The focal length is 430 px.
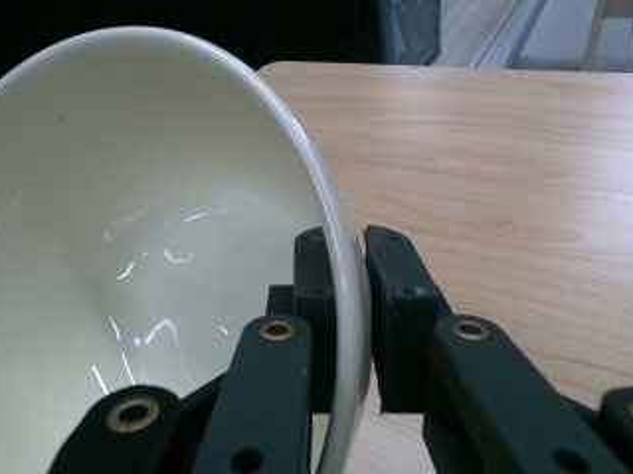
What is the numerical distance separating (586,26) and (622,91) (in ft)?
4.961

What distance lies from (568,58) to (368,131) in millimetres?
1585

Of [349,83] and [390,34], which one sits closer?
[349,83]

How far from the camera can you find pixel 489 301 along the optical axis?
9.93 inches

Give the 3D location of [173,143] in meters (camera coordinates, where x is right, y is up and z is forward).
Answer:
(-0.048, 0.032, 0.145)

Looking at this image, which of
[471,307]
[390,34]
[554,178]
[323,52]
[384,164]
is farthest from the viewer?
[390,34]

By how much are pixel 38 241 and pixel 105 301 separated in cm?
3.3

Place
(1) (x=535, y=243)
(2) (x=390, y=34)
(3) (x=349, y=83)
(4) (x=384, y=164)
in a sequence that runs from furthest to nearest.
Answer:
(2) (x=390, y=34), (3) (x=349, y=83), (4) (x=384, y=164), (1) (x=535, y=243)

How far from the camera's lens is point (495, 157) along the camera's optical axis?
35.4 centimetres

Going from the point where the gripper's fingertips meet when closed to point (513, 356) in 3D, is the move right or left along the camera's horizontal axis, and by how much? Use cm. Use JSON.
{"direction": "right", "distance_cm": 2.1}

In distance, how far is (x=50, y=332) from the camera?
16.1 cm

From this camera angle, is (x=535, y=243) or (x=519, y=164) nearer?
(x=535, y=243)

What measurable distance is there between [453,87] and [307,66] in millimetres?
211

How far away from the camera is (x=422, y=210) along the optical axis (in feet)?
1.054

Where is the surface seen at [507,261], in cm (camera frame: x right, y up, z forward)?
(12.0, -1.6, 27.2)

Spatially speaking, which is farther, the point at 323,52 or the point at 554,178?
the point at 323,52

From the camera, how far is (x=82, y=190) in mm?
159

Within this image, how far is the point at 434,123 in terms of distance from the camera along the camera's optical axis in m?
0.410

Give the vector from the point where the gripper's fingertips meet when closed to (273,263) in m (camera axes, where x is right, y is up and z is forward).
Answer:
(-0.022, -0.003, 0.032)

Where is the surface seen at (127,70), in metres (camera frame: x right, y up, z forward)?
(-0.052, 0.046, 0.116)

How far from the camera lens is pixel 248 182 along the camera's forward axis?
14.0cm

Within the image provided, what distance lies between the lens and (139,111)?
0.443 feet

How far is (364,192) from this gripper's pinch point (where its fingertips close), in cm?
24.3

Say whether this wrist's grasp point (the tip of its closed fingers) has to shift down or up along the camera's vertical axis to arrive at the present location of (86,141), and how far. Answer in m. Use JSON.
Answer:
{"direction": "up", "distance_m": 0.039}

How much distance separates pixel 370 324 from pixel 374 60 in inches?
58.43

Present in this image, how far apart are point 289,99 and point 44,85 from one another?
40.6 cm

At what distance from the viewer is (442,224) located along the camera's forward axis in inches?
12.08
